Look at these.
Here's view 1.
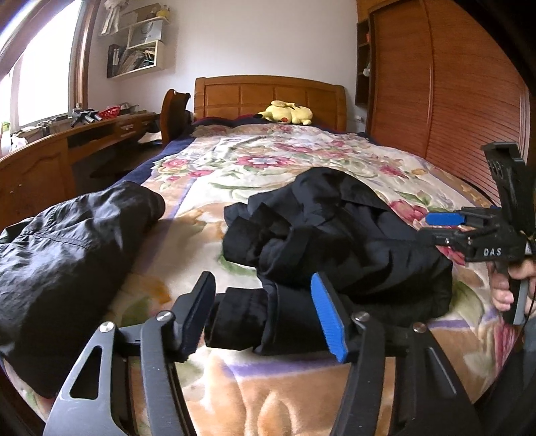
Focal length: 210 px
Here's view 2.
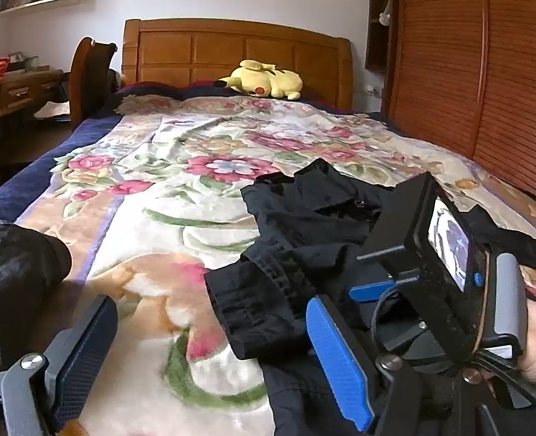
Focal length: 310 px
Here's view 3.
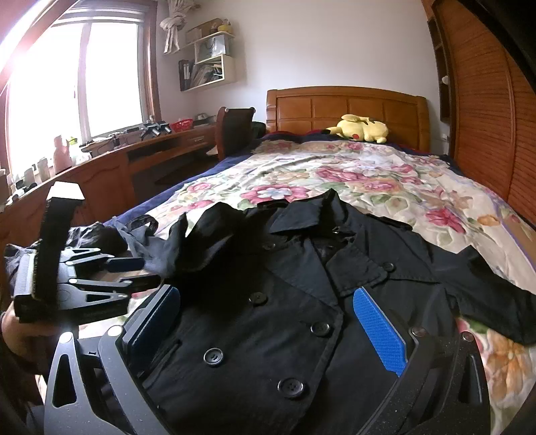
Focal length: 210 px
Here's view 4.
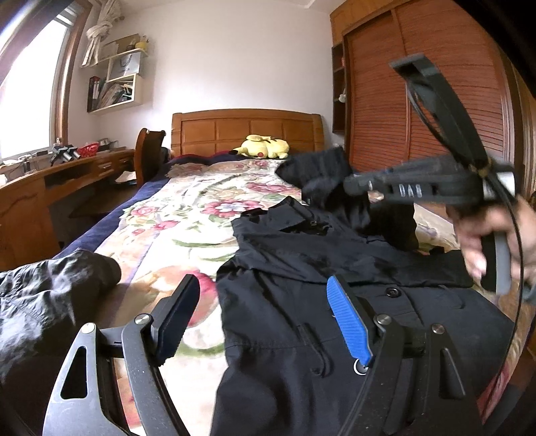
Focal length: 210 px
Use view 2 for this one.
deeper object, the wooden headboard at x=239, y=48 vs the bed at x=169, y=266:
The wooden headboard
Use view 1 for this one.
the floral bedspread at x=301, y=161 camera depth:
0.70 meters
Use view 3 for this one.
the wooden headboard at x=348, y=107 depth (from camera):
1.34 meters
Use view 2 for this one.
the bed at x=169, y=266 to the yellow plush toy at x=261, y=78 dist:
1.40 meters
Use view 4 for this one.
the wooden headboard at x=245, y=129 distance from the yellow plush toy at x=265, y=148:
0.31 meters
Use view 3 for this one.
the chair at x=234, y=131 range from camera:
1.23 meters
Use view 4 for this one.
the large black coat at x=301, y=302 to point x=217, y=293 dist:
0.12 meters
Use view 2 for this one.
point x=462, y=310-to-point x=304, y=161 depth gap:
0.64 meters
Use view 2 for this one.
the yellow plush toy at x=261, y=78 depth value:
1.48 meters
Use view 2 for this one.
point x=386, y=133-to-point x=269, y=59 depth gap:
0.37 meters
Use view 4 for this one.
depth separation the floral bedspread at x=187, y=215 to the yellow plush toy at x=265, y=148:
0.94 meters
